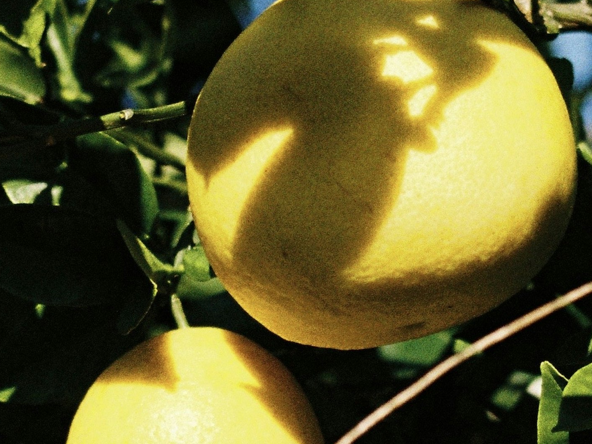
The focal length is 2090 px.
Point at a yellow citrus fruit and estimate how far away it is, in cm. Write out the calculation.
Location: (380, 163)
Opposite edges: (196, 223), (563, 99)
Apparent span = sqrt((563 - 196)^2 + (223 - 99)^2) = 387 px
Actual span ≈ 12.2 cm
Depth = focal length * actual span / apparent span = 2090 * 12.2 / 387 = 65.9 cm
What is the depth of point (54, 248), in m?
0.774
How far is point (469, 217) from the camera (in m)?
0.646
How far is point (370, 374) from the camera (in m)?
0.874
